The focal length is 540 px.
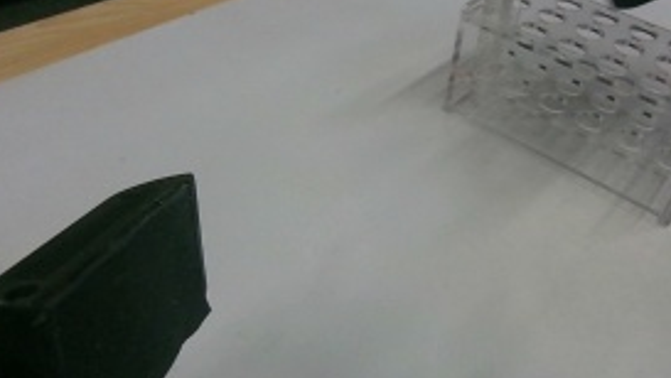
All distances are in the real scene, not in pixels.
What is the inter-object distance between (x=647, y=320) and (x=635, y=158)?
9.1cm

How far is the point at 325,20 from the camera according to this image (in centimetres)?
42.4

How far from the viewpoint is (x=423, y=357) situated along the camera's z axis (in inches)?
8.99

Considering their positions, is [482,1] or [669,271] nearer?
[669,271]

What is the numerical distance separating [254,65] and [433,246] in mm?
192

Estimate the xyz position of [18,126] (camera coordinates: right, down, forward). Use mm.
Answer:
(-181, -37, 334)

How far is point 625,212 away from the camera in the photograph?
28.4 cm

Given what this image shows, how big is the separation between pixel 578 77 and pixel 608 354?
0.143 m

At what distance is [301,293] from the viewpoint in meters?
0.253

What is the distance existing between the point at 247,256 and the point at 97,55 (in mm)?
209

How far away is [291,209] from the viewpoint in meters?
0.288

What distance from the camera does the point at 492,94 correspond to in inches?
12.58

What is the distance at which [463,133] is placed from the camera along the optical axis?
0.331 m

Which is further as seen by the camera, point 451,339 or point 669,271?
point 669,271

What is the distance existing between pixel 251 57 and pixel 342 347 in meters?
0.232

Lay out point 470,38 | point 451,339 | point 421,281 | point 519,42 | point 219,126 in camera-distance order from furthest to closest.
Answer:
point 219,126 > point 470,38 > point 519,42 > point 421,281 > point 451,339

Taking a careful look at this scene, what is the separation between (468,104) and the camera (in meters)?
0.337

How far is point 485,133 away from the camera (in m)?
0.331

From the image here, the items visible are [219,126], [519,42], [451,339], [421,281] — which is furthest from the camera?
[219,126]

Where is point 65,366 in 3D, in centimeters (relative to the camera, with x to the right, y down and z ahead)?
(-3.0, 2.0, 6.5)

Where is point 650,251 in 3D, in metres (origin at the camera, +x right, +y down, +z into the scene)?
(0.168, 0.034, 0.265)

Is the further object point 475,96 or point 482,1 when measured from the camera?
point 475,96

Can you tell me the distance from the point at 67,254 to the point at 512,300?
21.7 centimetres
